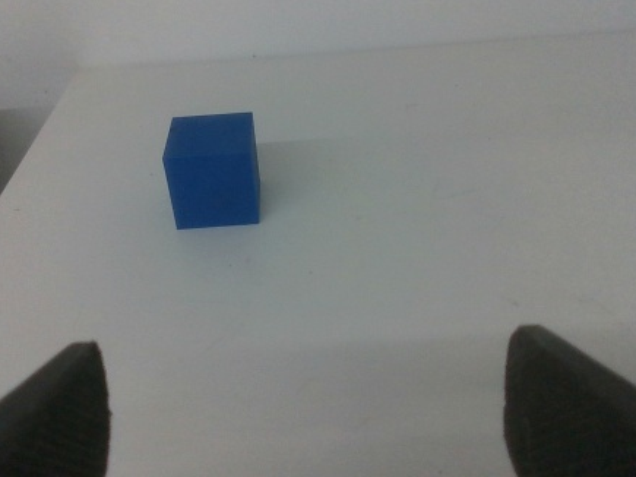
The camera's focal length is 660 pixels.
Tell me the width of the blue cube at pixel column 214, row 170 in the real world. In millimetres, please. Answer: about 53mm
